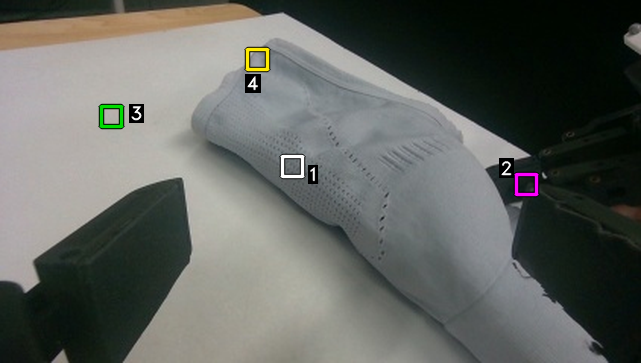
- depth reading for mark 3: 0.26 m
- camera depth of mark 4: 0.27 m
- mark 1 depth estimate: 0.22 m
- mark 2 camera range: 0.23 m
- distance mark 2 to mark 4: 0.22 m
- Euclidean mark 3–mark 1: 0.16 m
